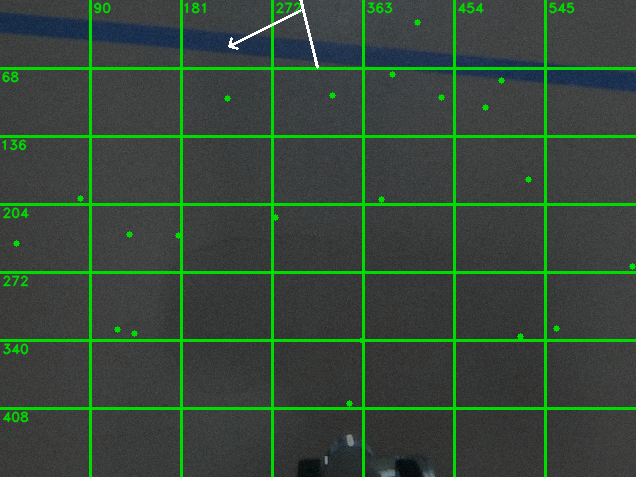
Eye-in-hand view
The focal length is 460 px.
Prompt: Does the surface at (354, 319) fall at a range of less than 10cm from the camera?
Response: No.

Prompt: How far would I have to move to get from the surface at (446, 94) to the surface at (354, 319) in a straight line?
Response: Approx. 11.7cm.

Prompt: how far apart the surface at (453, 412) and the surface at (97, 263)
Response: Approx. 17.6cm.

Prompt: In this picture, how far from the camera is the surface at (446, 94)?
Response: Approx. 22.2cm.

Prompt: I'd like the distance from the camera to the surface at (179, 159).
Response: Approx. 21.5cm.

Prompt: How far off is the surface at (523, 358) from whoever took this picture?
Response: Approx. 21.1cm.

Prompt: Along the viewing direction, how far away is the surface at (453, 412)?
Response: Approx. 20.8cm.

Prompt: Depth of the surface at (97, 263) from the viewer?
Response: Approx. 21.0cm.

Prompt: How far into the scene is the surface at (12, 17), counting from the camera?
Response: Approx. 21.8cm.

